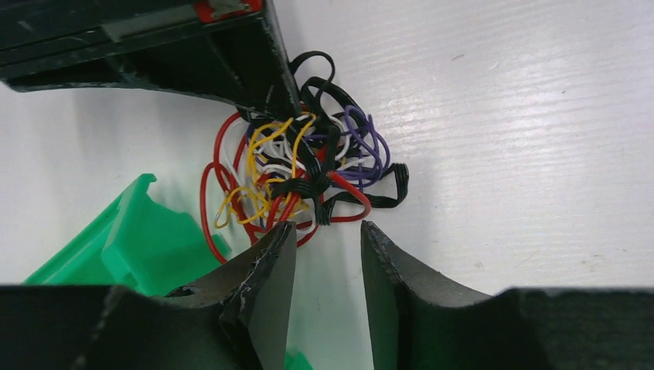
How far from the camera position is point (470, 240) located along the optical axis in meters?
0.185

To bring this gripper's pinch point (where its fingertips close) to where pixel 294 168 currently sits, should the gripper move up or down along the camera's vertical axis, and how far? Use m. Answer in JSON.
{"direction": "up", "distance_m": 0.029}

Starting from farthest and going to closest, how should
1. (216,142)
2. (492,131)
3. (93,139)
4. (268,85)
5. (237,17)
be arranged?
(93,139), (216,142), (492,131), (268,85), (237,17)

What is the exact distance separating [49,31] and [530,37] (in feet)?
0.670

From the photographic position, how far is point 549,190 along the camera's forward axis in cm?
17.6

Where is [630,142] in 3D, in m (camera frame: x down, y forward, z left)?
(-0.023, 0.168, -0.152)

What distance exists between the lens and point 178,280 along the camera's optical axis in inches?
6.43

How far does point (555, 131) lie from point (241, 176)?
0.587 ft

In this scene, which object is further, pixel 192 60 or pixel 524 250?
pixel 524 250

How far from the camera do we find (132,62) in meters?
0.129

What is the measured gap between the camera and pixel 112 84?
129mm

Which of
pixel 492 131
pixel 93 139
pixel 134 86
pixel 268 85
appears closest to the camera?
pixel 134 86

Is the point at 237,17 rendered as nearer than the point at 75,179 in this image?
Yes

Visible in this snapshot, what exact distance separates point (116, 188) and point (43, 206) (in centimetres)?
6.5

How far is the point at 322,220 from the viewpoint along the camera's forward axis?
194 millimetres

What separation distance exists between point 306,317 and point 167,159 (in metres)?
0.136

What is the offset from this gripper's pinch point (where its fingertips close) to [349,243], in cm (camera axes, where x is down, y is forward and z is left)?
(1.5, 4.9, -1.2)

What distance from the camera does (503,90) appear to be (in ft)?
0.583

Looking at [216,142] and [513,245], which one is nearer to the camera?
[513,245]

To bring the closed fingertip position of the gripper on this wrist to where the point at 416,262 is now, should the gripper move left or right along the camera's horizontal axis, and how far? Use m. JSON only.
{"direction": "right", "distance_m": 0.026}

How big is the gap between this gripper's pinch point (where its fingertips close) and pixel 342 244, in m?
0.053

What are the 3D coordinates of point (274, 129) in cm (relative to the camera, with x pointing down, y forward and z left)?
(-3.2, 18.4, 3.1)

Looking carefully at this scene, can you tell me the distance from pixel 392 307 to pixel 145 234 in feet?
0.452

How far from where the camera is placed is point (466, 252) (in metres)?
0.186

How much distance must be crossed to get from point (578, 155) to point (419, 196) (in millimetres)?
83

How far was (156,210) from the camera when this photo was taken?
0.185 metres

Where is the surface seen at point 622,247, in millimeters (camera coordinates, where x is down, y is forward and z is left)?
(31, 171, -151)
